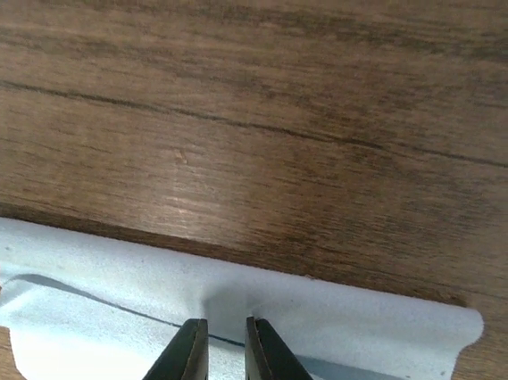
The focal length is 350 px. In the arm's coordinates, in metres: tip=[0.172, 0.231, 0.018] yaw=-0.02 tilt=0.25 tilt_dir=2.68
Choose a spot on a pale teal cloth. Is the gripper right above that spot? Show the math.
Pale teal cloth: pixel (116, 294)
Spot straight below the gripper: (228, 333)
Offset right in the image ~ -0.033 m
Offset up in the image ~ 0.008 m
Image right, in the arm's axes = (cos(yaw), sin(yaw)) = (cos(-0.02), sin(-0.02)) = (1.000, -0.020)
Image up, in the arm's axes = (-sin(yaw), cos(yaw)) = (0.020, 1.000)
Move = offset right * image right + offset up * image up = -0.033 * (1.000, -0.020) + 0.008 * (0.020, 1.000) = (-0.033, 0.009) m
New position = tip + move = (0.172, 0.231) + (-0.033, 0.009) = (0.139, 0.240) m
Length of the move = sqrt((-0.033)**2 + 0.009**2) = 0.034 m
Lined up (within 0.02 m)? 0.034 >= 0.02, so no
